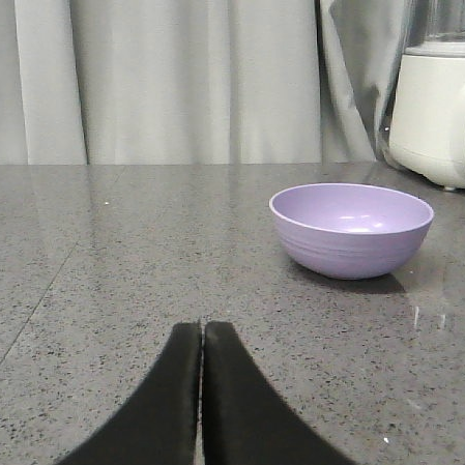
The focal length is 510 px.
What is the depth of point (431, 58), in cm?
63.6
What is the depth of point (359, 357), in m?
0.334
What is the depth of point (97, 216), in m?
0.594
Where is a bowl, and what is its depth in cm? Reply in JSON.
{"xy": [372, 233], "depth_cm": 37.9}
